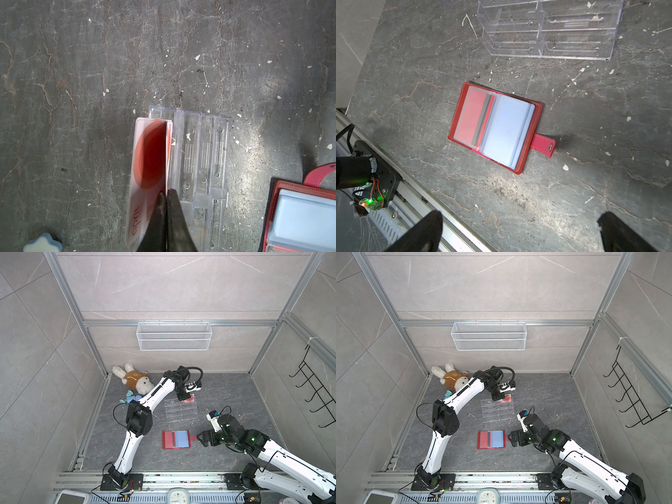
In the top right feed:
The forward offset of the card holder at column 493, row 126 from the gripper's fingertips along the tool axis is 17.5 cm.
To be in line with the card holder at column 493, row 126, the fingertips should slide 4.4 cm left.
